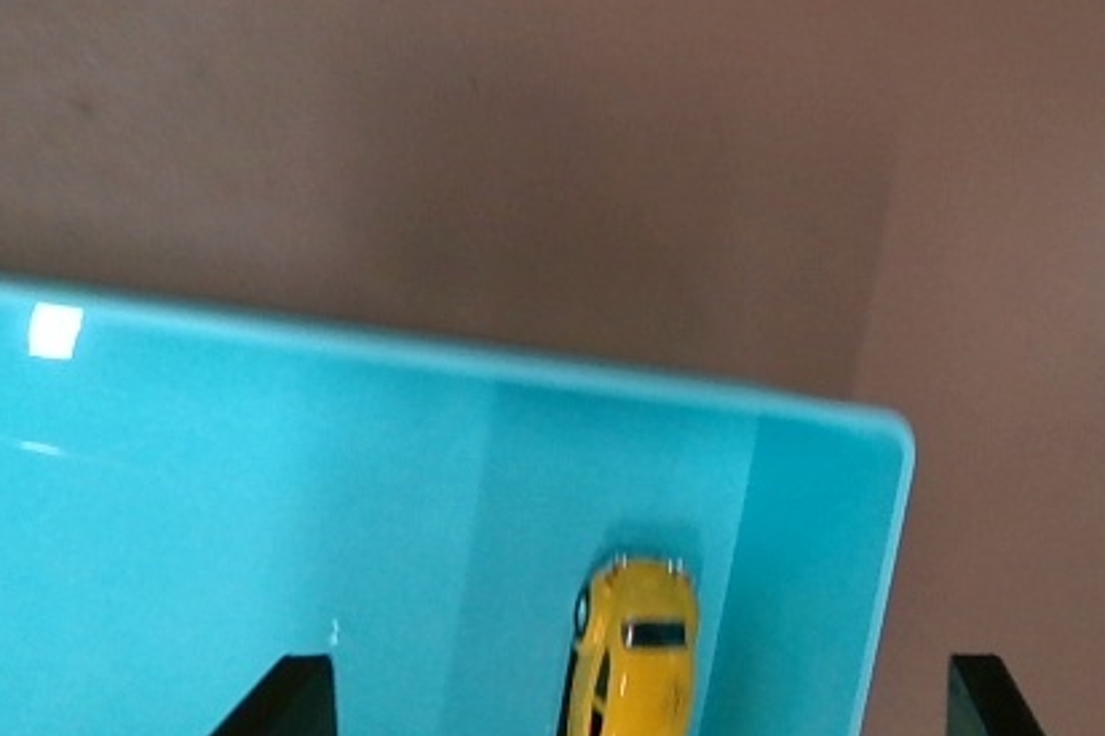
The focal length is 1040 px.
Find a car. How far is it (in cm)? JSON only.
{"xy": [624, 691], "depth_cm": 38.2}
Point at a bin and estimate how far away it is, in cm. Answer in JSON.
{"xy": [169, 512], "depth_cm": 34.7}
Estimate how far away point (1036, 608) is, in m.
0.489
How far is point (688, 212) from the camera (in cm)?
40.6
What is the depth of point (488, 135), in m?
0.376
